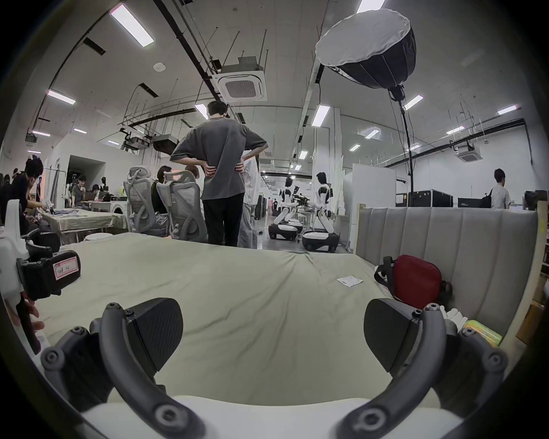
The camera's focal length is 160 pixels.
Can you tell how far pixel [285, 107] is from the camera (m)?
5.579 m.

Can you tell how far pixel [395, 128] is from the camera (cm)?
531.3 cm.

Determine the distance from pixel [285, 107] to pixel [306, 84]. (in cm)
167.0 cm.

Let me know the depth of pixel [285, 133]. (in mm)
6341 mm.

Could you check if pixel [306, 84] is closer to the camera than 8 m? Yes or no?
Yes.

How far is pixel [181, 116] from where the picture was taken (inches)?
219.7 in.

